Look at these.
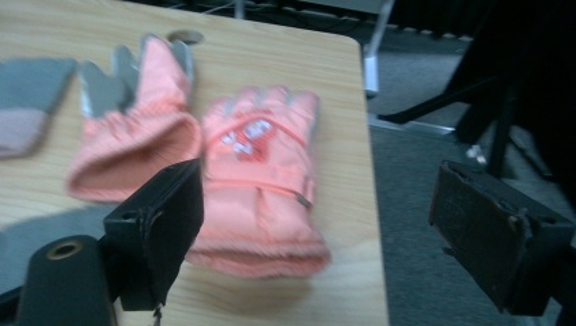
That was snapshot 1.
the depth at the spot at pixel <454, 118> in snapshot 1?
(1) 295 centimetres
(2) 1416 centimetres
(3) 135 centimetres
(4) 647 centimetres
3

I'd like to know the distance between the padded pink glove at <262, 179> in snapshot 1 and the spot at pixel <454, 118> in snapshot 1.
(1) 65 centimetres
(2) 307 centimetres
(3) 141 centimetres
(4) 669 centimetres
3

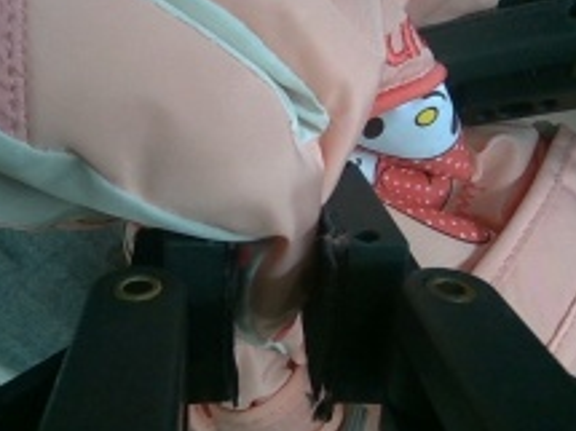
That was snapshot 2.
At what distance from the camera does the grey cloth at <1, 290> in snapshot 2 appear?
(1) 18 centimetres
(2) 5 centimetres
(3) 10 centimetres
1

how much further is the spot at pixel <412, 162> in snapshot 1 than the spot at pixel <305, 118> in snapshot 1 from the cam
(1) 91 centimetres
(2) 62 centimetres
1

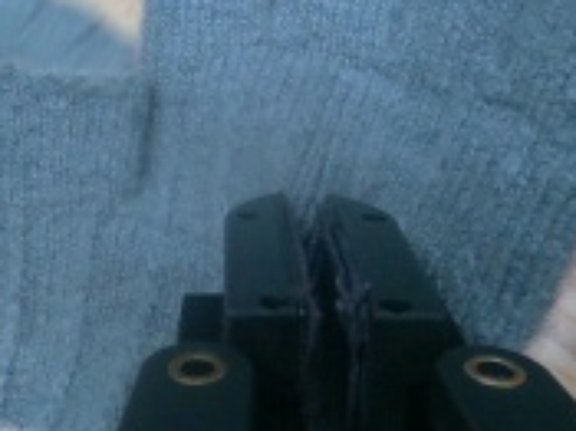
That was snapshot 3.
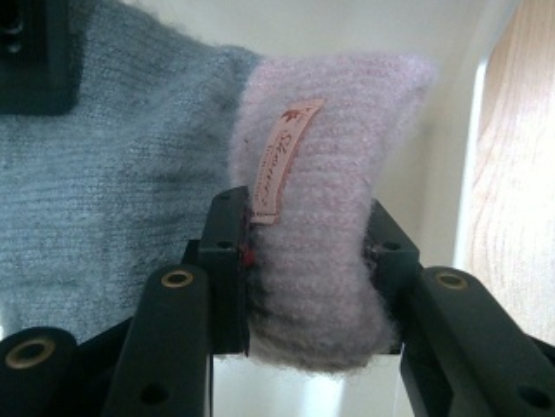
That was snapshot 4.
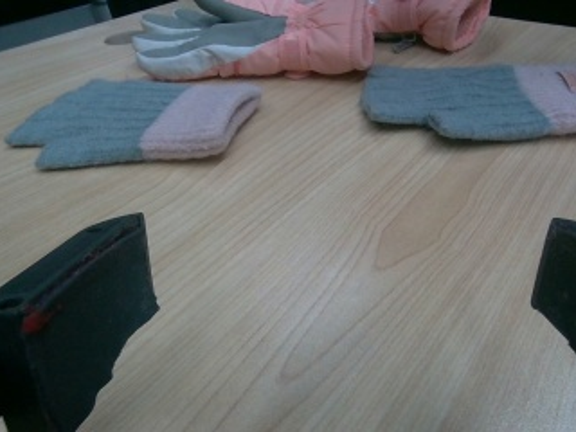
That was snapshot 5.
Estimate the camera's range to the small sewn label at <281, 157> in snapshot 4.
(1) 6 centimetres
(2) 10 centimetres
2

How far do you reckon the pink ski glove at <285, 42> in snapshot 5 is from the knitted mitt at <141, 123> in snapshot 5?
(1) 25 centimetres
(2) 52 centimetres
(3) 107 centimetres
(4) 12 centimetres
4

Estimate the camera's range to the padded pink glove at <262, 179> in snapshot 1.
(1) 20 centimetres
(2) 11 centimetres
1

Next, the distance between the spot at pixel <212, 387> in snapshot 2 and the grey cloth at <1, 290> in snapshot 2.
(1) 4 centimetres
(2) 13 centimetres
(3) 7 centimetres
2

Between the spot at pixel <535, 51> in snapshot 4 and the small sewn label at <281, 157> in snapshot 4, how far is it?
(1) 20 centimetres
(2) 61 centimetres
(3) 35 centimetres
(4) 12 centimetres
1

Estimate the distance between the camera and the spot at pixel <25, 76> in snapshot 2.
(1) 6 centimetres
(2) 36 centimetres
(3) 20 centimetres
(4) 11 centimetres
1

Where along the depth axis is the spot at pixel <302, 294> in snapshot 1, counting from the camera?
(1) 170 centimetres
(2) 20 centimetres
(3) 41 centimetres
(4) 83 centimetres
2

